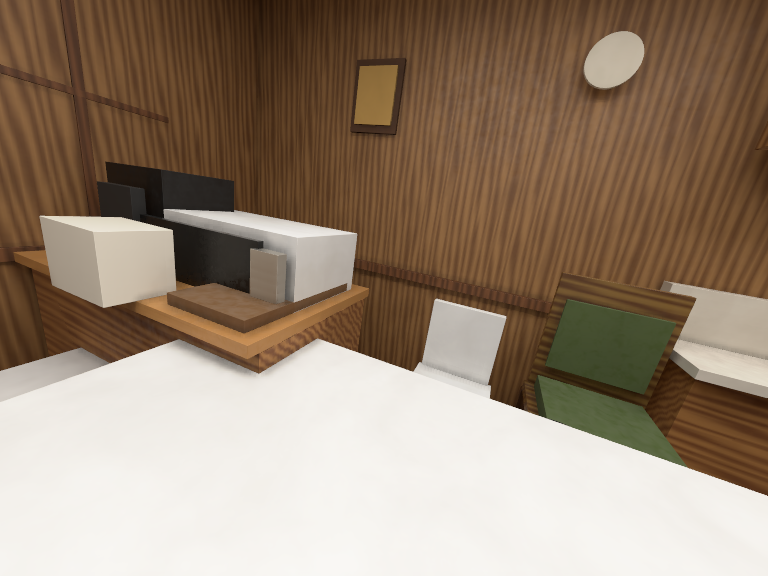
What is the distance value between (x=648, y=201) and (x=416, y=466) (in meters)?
1.974

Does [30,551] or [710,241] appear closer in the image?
[30,551]

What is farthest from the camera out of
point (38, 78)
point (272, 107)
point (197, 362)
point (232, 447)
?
point (272, 107)

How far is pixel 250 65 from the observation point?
2394 millimetres

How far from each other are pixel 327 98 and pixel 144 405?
237.5 cm

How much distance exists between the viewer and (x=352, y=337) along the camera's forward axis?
1659 millimetres

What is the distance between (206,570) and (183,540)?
74 millimetres

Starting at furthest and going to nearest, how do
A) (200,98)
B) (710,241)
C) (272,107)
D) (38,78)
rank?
(272,107)
(200,98)
(710,241)
(38,78)

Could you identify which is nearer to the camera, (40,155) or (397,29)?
(40,155)

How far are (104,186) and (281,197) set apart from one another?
53.37 inches

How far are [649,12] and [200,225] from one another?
2531 millimetres

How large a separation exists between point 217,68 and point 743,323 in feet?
12.163

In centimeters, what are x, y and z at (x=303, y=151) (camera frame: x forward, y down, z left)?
(245.9, -117.4, 69.2)

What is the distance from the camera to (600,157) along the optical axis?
170.3 cm

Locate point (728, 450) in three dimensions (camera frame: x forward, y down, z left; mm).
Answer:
(1333, 757, -1606)

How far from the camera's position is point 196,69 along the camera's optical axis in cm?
203.0

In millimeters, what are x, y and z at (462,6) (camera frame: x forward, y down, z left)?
(1815, -1786, -498)

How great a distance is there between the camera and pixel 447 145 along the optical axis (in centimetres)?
201.1

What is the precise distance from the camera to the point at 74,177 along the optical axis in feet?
5.242

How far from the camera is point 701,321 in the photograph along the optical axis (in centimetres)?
156.9

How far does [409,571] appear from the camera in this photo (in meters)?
0.510

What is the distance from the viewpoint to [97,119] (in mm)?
1628

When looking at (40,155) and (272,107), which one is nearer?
(40,155)
